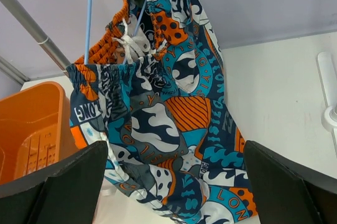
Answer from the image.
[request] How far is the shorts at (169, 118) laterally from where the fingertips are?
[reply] Around 1.1 centimetres left.
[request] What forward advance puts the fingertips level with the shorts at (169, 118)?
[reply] 18.9 centimetres from the fingertips.
